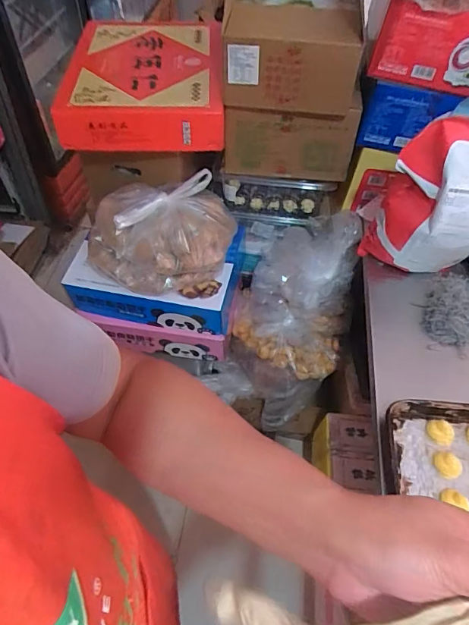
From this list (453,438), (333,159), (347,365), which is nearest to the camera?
(453,438)

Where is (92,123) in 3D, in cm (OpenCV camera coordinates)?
(-29.5, -39.2, 89.8)

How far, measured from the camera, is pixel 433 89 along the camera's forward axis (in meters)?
0.835

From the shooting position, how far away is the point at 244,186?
3.678 feet

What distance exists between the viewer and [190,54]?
100.2 cm

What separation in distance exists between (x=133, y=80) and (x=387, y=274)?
2.293 ft

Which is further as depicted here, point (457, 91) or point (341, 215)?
point (341, 215)

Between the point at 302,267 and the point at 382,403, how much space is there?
36.2 cm

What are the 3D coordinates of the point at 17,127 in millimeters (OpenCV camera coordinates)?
(-853, -728, 1699)

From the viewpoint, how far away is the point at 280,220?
1129 mm

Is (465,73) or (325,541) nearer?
(325,541)

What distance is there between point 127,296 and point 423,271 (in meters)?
0.660

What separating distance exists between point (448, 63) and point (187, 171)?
592 mm

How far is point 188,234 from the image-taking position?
36.80 inches

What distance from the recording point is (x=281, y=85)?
84.3 cm

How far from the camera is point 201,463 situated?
0.323 meters

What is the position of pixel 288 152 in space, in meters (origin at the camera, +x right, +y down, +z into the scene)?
(0.123, -0.362, 0.982)

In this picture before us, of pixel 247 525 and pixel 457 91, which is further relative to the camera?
pixel 457 91

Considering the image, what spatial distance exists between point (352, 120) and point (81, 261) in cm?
69.6

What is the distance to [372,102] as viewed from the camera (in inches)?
34.26

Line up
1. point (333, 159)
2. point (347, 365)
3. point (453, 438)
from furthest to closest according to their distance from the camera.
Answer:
point (347, 365)
point (333, 159)
point (453, 438)

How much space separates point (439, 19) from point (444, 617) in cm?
87.9

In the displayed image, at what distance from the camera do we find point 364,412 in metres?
1.100
